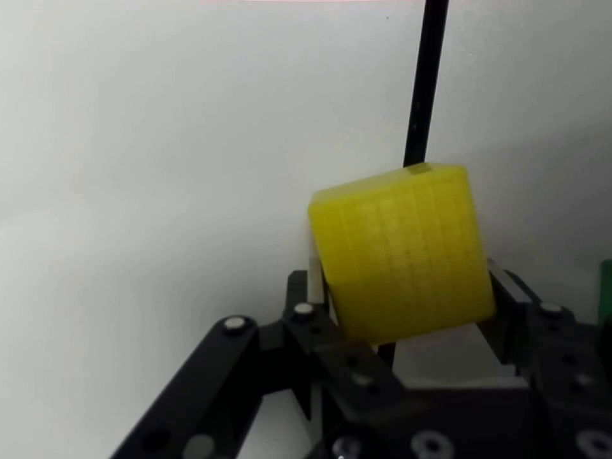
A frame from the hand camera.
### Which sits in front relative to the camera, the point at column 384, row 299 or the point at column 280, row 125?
point at column 384, row 299

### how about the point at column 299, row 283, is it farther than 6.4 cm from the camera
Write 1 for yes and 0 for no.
1

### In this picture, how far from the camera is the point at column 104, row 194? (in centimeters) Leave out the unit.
20.1

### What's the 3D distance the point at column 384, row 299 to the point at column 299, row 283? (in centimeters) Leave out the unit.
3.0

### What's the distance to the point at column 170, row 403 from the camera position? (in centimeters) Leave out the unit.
9.0

